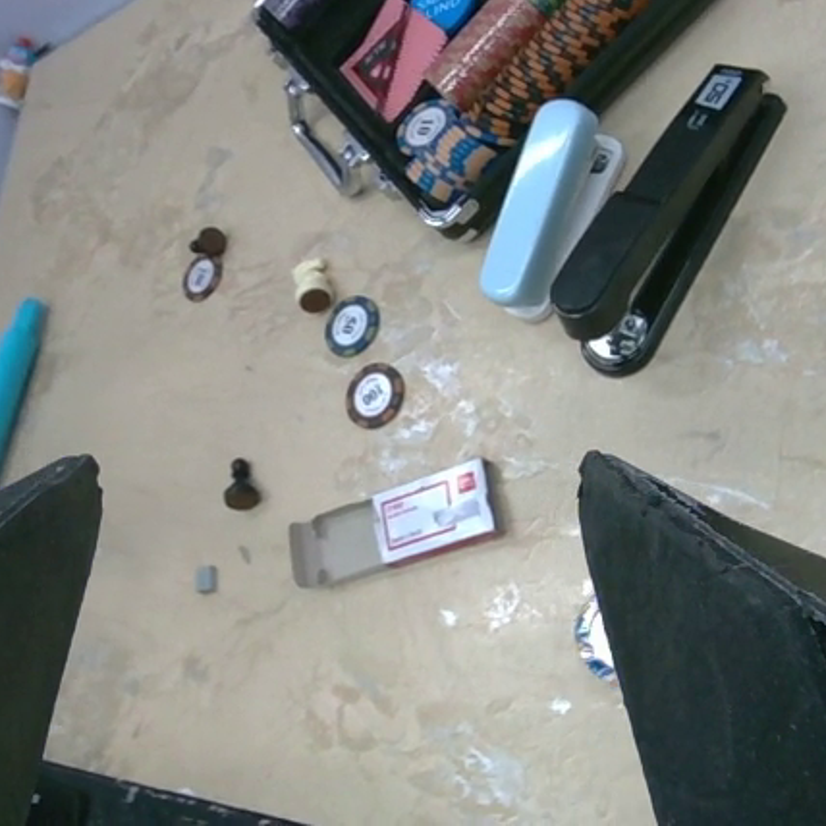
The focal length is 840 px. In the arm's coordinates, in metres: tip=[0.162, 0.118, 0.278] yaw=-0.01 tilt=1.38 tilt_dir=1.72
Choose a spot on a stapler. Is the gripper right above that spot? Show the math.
Stapler: pixel (645, 246)
Spot straight below the gripper: (745, 695)
Gap right in the picture ~ 0.015 m, ignoring height (the point only appears left of the landing spot because of the viewpoint)
Gap up in the picture ~ 0.176 m
Picture right, in the arm's axes = (cos(yaw), sin(yaw)) = (cos(-0.01), sin(-0.01)) = (1.000, -0.010)
Picture up, in the arm's axes = (-sin(yaw), cos(yaw)) = (0.010, 1.000)
Move = gap right * picture right + gap up * picture up = 0.015 * (1.000, -0.010) + 0.176 * (0.010, 1.000) = (0.017, 0.176) m
New position = tip + move = (0.162, 0.118) + (0.017, 0.176) = (0.179, 0.294) m
Distance to move = sqrt(0.017**2 + 0.176**2) = 0.177 m
Lined up (within 0.02 m)? 0.177 >= 0.02, so no
